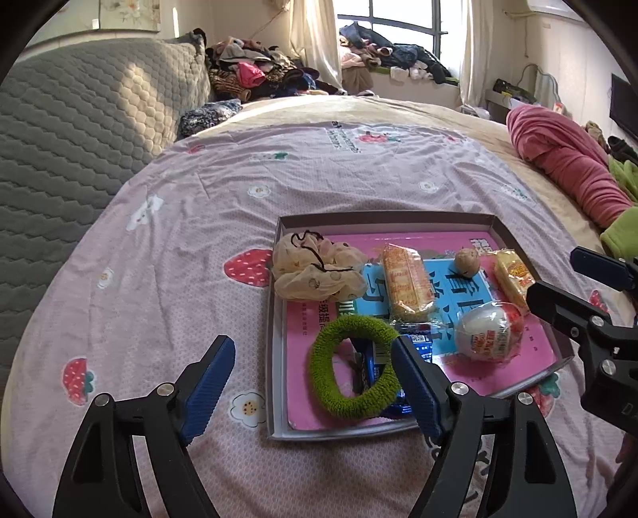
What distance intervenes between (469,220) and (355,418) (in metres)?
0.29

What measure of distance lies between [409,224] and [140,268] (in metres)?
0.35

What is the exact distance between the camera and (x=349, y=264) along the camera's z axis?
21.0 centimetres

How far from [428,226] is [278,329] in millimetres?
226

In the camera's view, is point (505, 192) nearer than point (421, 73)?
Yes

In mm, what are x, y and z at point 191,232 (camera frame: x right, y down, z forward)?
(-170, -56, 309)

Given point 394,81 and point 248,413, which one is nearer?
point 248,413

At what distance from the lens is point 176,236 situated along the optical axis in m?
0.31

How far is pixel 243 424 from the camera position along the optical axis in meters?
0.16

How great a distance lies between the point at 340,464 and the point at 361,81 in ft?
8.84

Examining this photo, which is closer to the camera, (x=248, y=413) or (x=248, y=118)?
(x=248, y=413)

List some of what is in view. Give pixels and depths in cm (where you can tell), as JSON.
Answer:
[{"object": "blue packet", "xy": [419, 343]}, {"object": "cream scrunchie", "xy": [315, 273], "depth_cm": 18.5}, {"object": "walnut", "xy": [467, 261], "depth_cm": 23.1}, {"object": "shallow grey tray", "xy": [279, 432], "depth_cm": 14.1}, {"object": "grey quilted headboard", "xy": [80, 140]}, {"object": "pink strawberry-print cover", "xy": [180, 259], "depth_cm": 27.7}]

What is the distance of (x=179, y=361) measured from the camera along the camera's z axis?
191 millimetres

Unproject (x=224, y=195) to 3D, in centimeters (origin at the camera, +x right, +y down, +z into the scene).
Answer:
(-14.5, -12.4, 36.2)

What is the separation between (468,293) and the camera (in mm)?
232

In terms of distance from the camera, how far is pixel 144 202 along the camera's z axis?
372 mm

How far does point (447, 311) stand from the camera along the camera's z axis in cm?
22.0

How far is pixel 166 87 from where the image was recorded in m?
0.66
